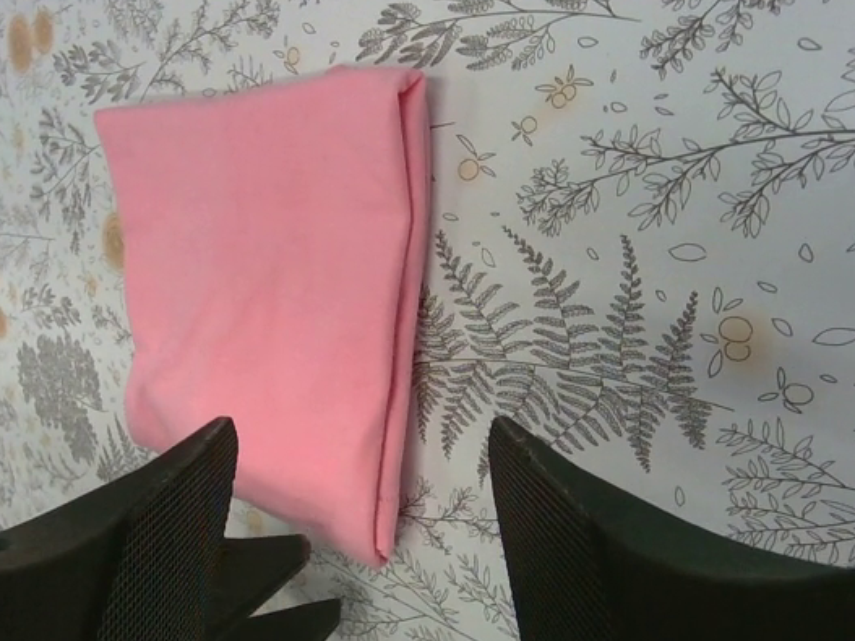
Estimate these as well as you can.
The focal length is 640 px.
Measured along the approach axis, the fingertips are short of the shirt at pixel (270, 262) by 13.6 cm.
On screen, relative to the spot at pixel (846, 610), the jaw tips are higher.
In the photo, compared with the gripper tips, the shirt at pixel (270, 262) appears higher.
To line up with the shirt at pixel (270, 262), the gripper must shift left.
